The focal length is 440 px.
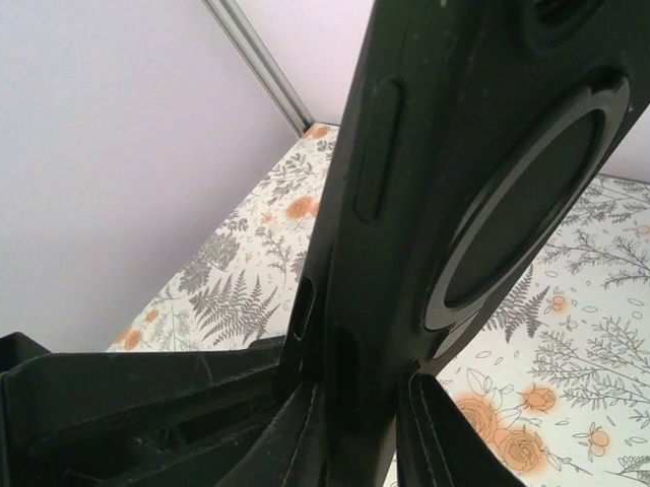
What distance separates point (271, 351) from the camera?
0.368 feet

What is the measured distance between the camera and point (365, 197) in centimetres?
6.3

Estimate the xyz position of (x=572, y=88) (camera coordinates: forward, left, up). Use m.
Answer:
(0.070, -0.042, 0.026)

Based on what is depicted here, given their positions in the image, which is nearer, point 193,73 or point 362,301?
point 362,301

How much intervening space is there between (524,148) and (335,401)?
60mm

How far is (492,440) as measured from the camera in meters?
0.31

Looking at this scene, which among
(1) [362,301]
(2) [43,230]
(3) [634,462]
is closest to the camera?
(1) [362,301]

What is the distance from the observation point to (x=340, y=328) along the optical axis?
0.08 metres

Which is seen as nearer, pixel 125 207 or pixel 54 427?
pixel 54 427

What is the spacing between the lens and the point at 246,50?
0.66 meters

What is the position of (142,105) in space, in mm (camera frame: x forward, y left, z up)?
(611, 244, 187)

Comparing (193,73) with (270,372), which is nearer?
(270,372)

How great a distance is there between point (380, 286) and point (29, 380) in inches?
2.98

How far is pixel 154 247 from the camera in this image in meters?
0.68

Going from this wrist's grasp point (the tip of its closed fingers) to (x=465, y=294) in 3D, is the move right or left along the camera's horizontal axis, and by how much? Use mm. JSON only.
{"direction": "right", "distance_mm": 25}

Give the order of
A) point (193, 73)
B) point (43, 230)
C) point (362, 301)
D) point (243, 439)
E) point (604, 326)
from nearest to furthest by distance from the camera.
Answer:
1. point (362, 301)
2. point (243, 439)
3. point (604, 326)
4. point (43, 230)
5. point (193, 73)

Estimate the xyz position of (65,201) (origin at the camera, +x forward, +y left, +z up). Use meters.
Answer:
(0.592, 0.334, 0.054)

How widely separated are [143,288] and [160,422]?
0.64 metres

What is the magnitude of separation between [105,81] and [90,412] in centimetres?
58.7

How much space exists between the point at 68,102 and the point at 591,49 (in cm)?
62.6

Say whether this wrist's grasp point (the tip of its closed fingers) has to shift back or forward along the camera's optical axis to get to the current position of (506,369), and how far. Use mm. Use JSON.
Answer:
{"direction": "forward", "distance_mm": 239}

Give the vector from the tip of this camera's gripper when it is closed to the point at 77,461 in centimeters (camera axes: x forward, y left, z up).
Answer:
(0.1, 6.2, -1.1)

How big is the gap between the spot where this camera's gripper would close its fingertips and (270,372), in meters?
0.03

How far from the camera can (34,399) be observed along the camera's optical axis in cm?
9.1

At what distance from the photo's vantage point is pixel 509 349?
34.1 cm

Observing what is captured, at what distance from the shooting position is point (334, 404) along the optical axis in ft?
0.29

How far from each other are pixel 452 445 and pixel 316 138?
65.9cm
